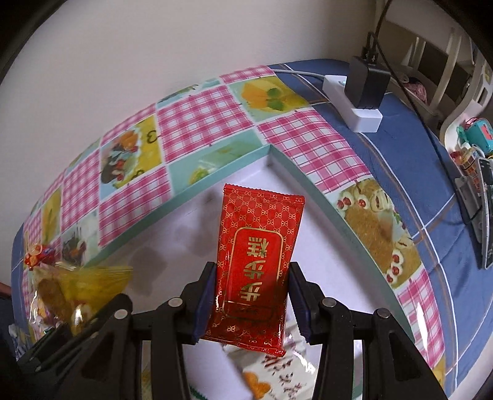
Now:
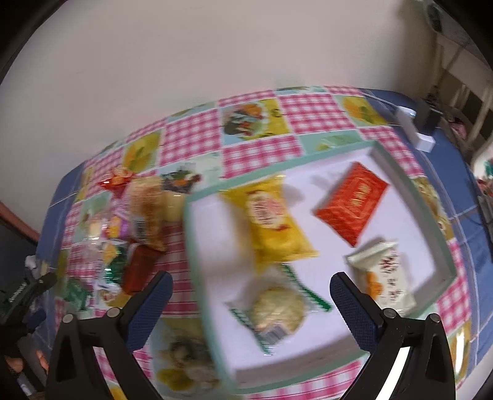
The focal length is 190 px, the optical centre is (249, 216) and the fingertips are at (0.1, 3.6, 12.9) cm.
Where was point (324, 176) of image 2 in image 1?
[194, 223]
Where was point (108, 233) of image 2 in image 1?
[40, 314]
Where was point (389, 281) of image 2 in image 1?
[279, 378]
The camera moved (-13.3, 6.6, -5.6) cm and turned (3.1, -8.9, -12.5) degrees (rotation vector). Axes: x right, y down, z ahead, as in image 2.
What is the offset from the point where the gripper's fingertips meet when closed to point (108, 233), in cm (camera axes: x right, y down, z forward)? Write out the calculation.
In image 1: (40, 314)
Lens distortion: too large to triangulate
Depth ≈ 22.1 cm
Right of the camera ≈ -20.7 cm
Down from the camera ≈ 2.5 cm
From the fingertips = (right, down, depth) - fingertips = (-20.7, 2.5, 22.1) - (0.1, 3.6, 12.9) = (-20.8, -1.1, 9.2) cm
If I closed now, would that point be between the fingertips? no
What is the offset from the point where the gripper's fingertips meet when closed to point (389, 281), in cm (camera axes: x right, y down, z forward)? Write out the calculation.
In image 1: (279, 378)
Lens distortion: too large to triangulate
Depth ≈ 14.9 cm
Right of the camera ≈ 14.5 cm
Down from the camera ≈ 6.7 cm
From the fingertips = (right, down, depth) - fingertips = (14.5, 6.7, 14.9) - (0.1, 3.6, 12.9) = (14.4, 3.1, 2.0) cm
If I closed now, would that point be between the fingertips? no
